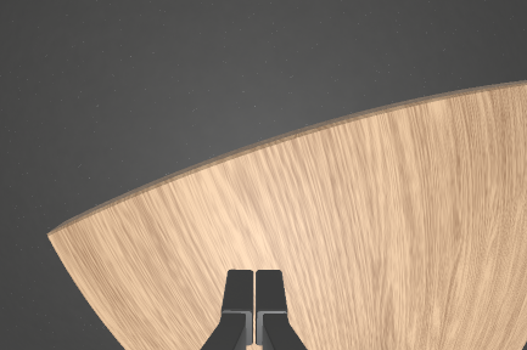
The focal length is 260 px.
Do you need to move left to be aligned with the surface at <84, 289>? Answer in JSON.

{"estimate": true}

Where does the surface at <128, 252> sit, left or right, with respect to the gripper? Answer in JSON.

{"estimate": "left"}

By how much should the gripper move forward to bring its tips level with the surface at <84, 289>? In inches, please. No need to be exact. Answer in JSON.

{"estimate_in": 2}

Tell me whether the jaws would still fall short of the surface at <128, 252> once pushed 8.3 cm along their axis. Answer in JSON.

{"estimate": false}

